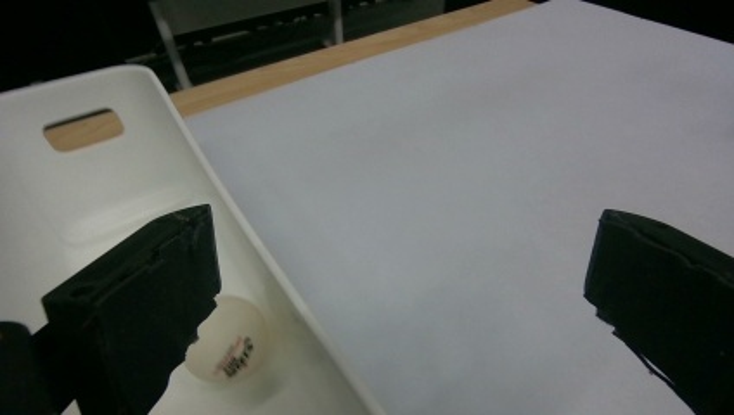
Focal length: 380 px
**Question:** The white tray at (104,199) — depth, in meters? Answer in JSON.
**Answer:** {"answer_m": 0.26}

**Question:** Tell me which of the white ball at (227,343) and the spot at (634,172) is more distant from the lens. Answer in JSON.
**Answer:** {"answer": "spot at (634,172)"}

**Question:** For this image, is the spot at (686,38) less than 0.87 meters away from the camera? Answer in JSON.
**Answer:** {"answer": true}

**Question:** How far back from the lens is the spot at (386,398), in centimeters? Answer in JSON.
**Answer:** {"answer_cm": 18}

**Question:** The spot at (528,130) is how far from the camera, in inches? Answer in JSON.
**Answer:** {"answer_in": 13}

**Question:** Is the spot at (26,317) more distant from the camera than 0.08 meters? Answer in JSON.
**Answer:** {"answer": true}

